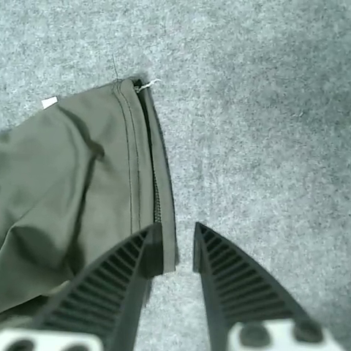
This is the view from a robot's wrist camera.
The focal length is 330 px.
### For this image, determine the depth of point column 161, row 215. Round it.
27 cm

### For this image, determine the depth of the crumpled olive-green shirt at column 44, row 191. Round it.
27 cm

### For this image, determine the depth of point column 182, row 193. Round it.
26 cm

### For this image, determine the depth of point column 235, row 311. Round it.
9 cm

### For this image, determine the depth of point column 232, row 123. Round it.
25 cm

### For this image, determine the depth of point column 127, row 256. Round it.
11 cm

